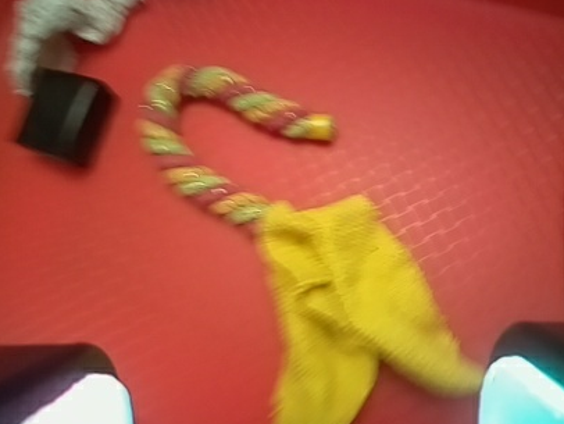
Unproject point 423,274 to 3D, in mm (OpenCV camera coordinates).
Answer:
(73, 32, 236)

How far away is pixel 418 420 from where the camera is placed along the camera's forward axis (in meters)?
0.224

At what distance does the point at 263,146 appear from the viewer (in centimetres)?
26.4

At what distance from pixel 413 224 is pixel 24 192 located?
23.3 centimetres

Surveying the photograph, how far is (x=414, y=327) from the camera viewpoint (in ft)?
0.734

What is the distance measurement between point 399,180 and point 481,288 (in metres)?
0.070

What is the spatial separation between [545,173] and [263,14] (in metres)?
0.186

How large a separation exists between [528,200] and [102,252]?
0.782 feet

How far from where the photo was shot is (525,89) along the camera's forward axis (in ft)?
0.815

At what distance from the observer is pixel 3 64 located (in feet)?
0.998

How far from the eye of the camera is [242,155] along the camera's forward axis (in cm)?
26.4

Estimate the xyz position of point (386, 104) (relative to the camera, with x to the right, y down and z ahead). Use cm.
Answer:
(5.9, -6.0, 25.7)

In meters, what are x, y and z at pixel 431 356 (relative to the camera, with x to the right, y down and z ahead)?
(0.072, 0.070, 0.219)

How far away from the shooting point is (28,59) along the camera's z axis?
27.8 centimetres

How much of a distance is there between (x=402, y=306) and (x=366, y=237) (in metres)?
0.040

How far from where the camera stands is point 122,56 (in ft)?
0.953

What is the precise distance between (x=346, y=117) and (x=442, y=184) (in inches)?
2.53

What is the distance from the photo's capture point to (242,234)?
259 millimetres
